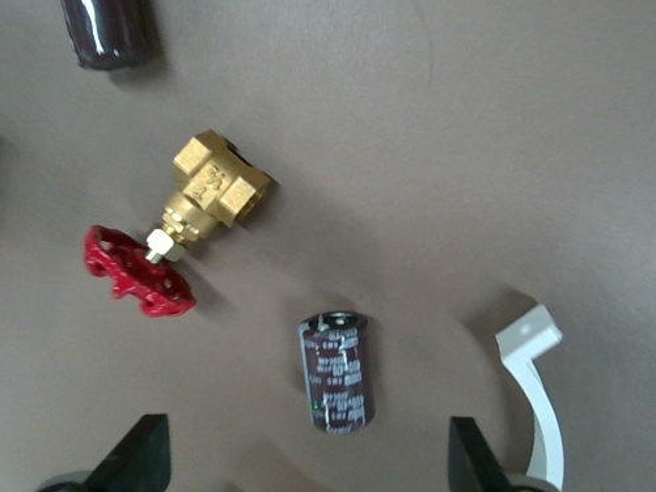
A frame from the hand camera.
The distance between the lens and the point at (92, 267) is 19.9 cm.
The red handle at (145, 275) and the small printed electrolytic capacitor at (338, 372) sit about 8.9 cm from each other.
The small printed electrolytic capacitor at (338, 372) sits 21.3 cm from the camera.
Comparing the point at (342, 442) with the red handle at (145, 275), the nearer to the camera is the red handle at (145, 275).
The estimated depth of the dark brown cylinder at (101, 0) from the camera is 19.8 cm.
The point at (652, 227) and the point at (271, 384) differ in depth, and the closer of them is the point at (652, 227).
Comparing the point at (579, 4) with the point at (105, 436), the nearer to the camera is the point at (579, 4).
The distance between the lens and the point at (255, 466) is 26.1 cm.
